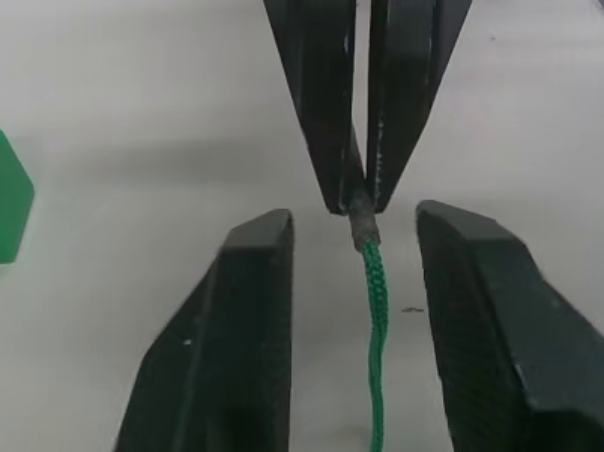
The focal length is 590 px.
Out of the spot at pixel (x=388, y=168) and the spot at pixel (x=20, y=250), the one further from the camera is the spot at pixel (x=20, y=250).
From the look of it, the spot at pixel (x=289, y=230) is 86 millimeters from the camera.
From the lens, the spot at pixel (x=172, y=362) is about 68 millimeters away.
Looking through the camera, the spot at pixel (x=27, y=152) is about 200 millimeters away.
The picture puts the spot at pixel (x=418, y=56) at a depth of 93 millimeters.
